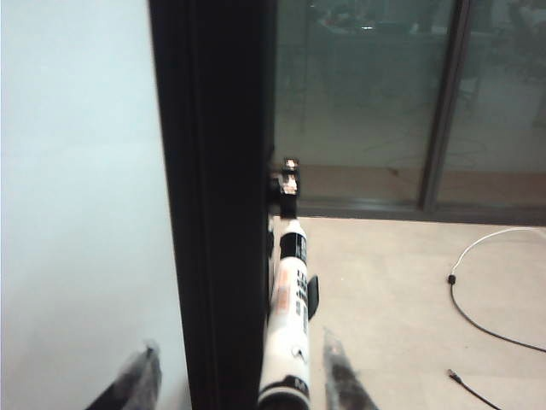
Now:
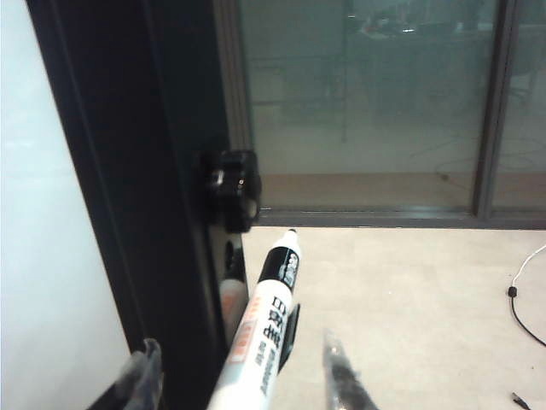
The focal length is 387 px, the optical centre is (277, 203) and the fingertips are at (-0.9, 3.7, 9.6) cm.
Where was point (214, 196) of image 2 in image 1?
[277, 194]
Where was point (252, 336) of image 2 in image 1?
[289, 296]
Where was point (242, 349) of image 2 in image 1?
[284, 305]
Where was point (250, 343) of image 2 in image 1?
[289, 301]
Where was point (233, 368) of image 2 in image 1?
[281, 317]
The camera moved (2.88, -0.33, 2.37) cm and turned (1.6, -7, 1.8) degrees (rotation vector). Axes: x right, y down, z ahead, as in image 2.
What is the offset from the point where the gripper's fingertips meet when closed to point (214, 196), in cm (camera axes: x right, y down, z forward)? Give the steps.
In image 1: (277, 194)
Lens distortion: small
Without the rotation = (277, 194) rotated by (-1.6, 7, -1.8) degrees = (324, 204)
Disparity in x = 324 − 214 = 110 px
Pixels from centre = 324 − 277 = 47 px
Depth = (focal length × move right − pixels from centre × move ahead) ÷ disparity = (387 × 2.88 − 47 × 2.37) ÷ 110 = (1114.56 − 111.39) ÷ 110 = 1003.17 ÷ 110 = 9.1 cm
Right of the camera = (x − centre x) × depth ÷ focal length = (214 − 277) × 9.1 ÷ 387 = -1.5 cm
Down from the camera = (y − centre y) × depth ÷ focal length = (196 − 203) × 9.1 ÷ 387 = -0.2 cm
From the fingertips = (right, down, depth) − fingertips = (-1.5, -0.2, 9.1) − (-0.9, 3.7, 9.6) = (-0.6, -3.9, -0.5) cm
Between the fingers? no
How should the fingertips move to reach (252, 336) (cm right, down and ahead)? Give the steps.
In image 1: (289, 296)
Lens distortion: small
Without the rotation = (289, 296) rotated by (-1.6, 7, -1.8) degrees = (340, 308)
Disparity in x = 340 − 252 = 88 px
Pixels from centre = 340 − 277 = 63 px
Depth = (focal length × move right − pixels from centre × move ahead) ÷ disparity = (387 × 2.88 − 63 × 2.37) ÷ 88 = (1114.56 − 149.31) ÷ 88 = 965.25 ÷ 88 = 11.0 cm
Right of the camera = (x − centre x) × depth ÷ focal length = (252 − 277) × 11.0 ÷ 387 = -0.7 cm
Down from the camera = (y − centre y) × depth ÷ focal length = (336 − 203) × 11.0 ÷ 387 = 3.8 cm
From the fingertips = (right, down, depth) − fingertips = (-0.7, 3.8, 11.0) − (-0.9, 3.7, 9.6) = (0.2, 0.1, 1.4) cm
Between the fingers? maybe
